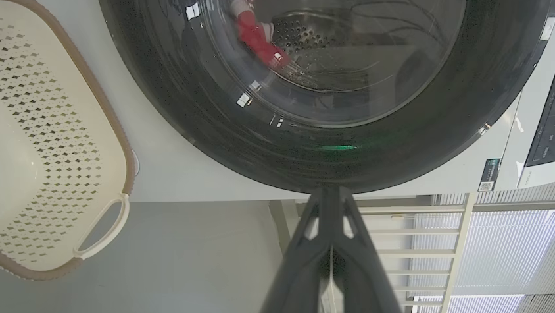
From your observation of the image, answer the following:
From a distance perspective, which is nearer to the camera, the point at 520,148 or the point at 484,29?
the point at 484,29

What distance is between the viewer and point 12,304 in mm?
496

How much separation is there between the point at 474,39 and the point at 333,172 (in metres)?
0.24

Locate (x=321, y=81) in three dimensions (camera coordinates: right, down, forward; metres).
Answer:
(0.067, -0.112, 0.481)

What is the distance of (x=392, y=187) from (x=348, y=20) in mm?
257

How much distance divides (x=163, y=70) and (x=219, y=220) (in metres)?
0.82

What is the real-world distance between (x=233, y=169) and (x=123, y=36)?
0.21 m

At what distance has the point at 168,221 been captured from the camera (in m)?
0.88

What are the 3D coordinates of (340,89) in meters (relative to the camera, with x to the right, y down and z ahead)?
(0.093, -0.098, 0.467)

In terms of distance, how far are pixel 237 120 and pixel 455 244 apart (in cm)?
171.2

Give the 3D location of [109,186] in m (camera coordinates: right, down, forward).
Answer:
(-0.252, 0.046, 0.525)

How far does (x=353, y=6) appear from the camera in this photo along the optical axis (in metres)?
0.43

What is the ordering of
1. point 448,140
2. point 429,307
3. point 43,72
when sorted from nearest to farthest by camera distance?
point 448,140 < point 43,72 < point 429,307

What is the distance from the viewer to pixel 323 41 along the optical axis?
467 millimetres

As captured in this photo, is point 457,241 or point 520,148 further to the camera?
point 457,241

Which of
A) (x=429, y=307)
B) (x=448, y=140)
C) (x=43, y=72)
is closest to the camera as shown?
(x=448, y=140)

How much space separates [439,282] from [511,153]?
186.1cm

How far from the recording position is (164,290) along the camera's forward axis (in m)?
0.83

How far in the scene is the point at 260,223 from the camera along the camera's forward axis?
5.175ft

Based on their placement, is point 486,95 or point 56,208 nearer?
point 486,95

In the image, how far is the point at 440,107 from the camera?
381 mm

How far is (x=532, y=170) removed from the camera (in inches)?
17.63

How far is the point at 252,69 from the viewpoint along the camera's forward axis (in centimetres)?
46.8
